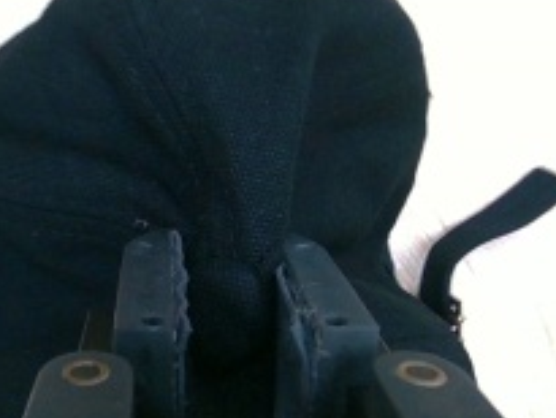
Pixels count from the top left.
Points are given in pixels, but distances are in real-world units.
The estimated distance from the spot at pixel (294, 411) to the spot at pixel (332, 156) is 9 centimeters.
In this image, the depth of the spot at pixel (326, 289) is roughly 9 centimeters.
The distance between the lens and the spot at pixel (541, 50) is 26 centimeters.
